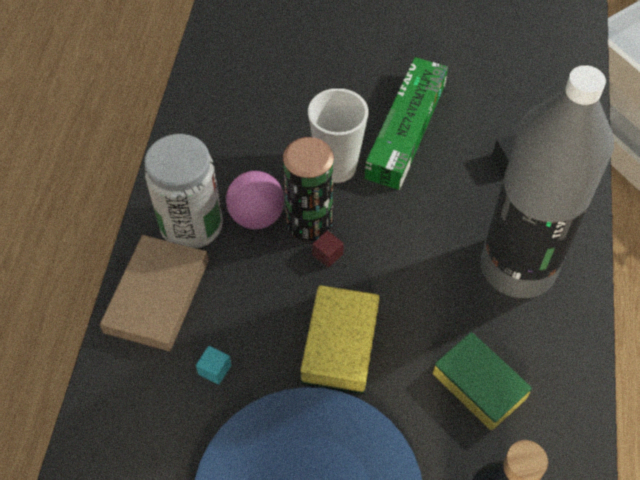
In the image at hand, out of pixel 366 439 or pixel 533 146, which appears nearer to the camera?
pixel 533 146

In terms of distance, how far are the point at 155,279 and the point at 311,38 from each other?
0.426 m

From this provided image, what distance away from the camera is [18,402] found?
1.701m

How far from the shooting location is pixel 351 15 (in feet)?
4.071

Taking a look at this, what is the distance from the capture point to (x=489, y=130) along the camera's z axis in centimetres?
113.2

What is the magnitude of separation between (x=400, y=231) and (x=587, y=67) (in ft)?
1.119

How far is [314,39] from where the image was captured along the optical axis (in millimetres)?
1217

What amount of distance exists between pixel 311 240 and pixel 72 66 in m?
1.334

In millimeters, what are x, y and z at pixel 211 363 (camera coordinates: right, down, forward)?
(-113, 129, 934)

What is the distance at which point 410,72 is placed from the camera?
3.727 feet

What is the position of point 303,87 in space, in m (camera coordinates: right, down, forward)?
(-0.022, -0.199, 1.171)

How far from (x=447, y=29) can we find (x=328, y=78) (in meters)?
0.186

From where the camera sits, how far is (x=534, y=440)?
916 mm

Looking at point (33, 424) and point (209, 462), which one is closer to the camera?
point (209, 462)

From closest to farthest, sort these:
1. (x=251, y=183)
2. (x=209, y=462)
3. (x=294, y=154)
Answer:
(x=209, y=462)
(x=294, y=154)
(x=251, y=183)

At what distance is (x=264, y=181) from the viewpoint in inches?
39.79

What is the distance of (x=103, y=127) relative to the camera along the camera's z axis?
2059 mm
